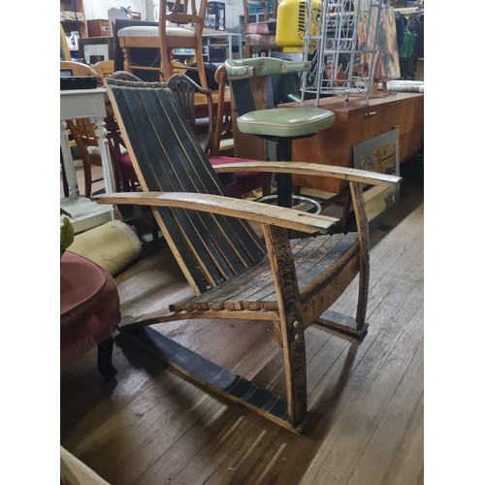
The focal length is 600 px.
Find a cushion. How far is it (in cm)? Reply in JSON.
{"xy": [285, 121], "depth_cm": 215.6}
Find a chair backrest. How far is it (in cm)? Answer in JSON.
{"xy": [181, 173], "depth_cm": 198.1}
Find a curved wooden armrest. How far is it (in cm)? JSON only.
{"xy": [227, 208], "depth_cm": 149.1}
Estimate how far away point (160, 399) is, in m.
1.710
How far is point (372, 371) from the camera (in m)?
1.794
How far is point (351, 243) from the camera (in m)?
1.790
